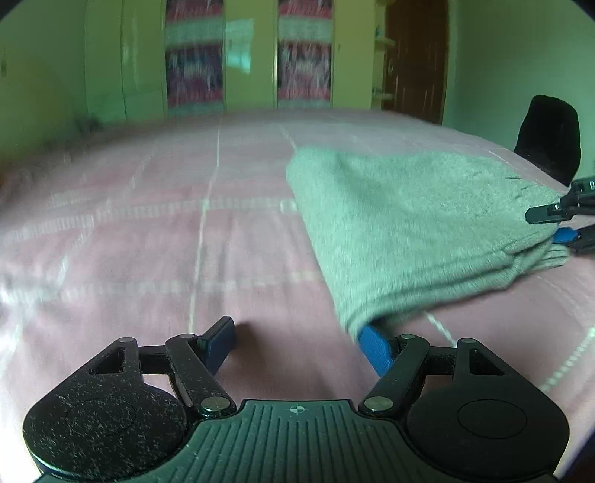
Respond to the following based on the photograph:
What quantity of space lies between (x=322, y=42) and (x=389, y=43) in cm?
101.5

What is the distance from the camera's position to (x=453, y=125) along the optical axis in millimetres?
2559

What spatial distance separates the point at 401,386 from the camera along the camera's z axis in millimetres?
66

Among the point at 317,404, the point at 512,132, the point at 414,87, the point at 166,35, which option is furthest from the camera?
the point at 414,87

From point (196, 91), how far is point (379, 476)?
214.8cm

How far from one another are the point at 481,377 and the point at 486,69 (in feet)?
10.39

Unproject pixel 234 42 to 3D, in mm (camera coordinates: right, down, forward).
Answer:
(-463, -1497, 1496)

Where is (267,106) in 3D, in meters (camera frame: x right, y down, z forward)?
(-0.237, -1.097, 1.859)

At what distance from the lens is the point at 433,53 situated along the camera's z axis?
86.57 inches

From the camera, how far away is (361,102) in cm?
201.2

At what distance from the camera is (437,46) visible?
2142mm

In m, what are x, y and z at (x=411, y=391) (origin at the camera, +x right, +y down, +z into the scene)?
(0.032, 0.040, 0.066)

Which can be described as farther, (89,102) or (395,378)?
(89,102)

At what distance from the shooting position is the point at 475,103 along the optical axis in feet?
6.97

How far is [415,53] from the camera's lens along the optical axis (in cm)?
219.1

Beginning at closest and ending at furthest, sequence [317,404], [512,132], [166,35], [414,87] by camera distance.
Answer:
1. [317,404]
2. [166,35]
3. [512,132]
4. [414,87]

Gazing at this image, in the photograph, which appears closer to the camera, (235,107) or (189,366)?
(189,366)

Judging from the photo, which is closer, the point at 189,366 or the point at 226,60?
the point at 189,366

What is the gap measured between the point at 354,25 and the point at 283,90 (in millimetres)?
831

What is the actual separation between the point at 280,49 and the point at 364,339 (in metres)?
2.14

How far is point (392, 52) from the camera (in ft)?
7.07

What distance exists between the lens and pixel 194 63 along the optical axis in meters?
1.51

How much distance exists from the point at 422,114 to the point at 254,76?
2.00m
